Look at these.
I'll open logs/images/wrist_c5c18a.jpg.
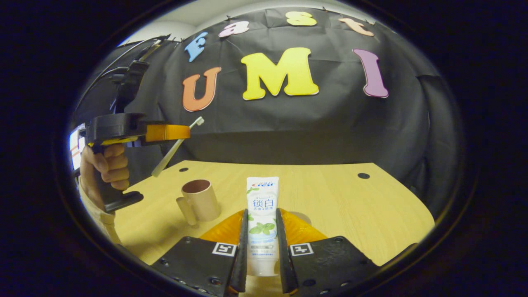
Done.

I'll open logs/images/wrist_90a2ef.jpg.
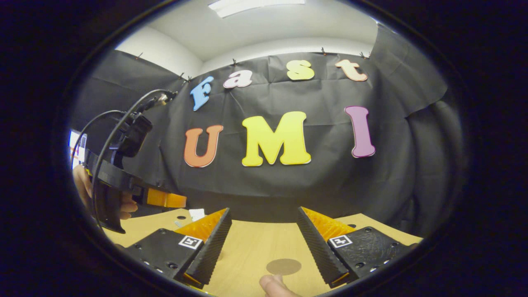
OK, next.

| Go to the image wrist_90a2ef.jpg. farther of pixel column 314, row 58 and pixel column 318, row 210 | Pixel column 314, row 58 |
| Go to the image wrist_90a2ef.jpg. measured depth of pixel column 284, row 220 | 58.4 centimetres |
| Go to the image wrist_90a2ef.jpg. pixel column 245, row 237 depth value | 43.7 centimetres |
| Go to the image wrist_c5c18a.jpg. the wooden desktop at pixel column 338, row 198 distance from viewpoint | 32.4 centimetres |
